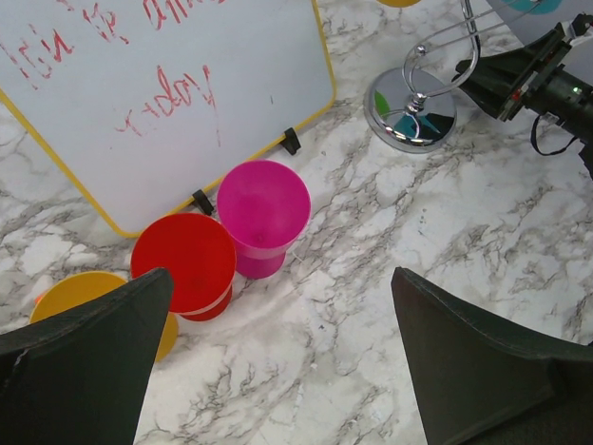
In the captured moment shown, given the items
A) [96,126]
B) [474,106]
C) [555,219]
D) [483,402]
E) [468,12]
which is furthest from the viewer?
[474,106]

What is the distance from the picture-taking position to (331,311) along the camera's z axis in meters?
0.47

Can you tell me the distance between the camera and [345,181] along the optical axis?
21.01 inches

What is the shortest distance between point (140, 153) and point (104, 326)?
346 mm

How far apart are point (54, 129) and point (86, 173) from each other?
5.0 cm

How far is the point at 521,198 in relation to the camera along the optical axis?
56.7 cm

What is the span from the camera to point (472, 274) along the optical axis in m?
0.52

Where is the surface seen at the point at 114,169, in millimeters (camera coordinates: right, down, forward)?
(-194, -56, 397)

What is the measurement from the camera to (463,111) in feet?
1.99

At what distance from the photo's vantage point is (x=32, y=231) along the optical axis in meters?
0.45

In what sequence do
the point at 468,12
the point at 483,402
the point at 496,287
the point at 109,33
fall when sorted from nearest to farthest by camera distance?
the point at 483,402, the point at 109,33, the point at 468,12, the point at 496,287

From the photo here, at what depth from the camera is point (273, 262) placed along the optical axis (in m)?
0.45

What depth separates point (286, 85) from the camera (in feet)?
1.58

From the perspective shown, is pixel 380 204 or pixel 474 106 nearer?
pixel 380 204

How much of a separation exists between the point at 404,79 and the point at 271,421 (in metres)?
0.52

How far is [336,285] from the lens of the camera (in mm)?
482

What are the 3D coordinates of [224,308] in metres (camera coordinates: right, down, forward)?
(-0.087, 0.104, 0.451)

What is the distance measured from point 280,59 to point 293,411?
42.2 cm

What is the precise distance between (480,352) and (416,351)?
0.146 ft

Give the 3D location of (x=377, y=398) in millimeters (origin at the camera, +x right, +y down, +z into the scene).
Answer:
(98, 213, 444)

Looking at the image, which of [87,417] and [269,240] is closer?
[87,417]

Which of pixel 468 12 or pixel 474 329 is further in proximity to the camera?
pixel 468 12

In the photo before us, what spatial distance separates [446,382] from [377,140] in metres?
0.50
